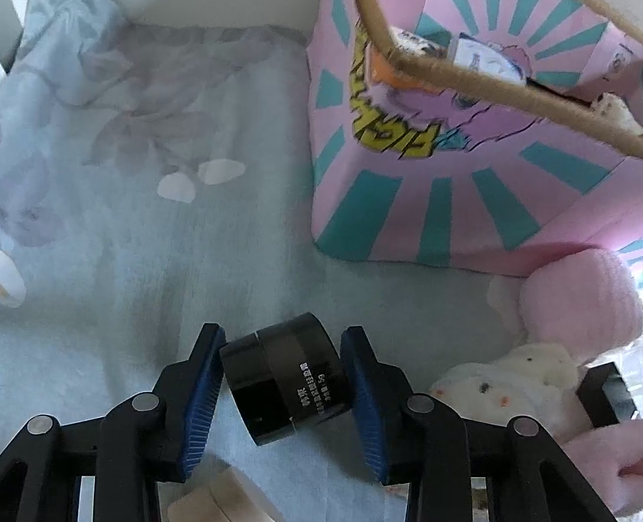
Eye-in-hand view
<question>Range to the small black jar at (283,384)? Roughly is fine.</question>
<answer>It's 10 cm away.</answer>
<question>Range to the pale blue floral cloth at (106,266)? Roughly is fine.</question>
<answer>It's 15 cm away.</answer>
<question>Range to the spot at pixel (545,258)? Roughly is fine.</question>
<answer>It's 16 cm away.</answer>
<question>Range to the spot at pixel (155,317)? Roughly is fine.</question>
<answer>It's 14 cm away.</answer>
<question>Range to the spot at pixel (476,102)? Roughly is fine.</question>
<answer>It's 9 cm away.</answer>
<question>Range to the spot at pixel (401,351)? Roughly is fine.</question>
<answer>It's 16 cm away.</answer>
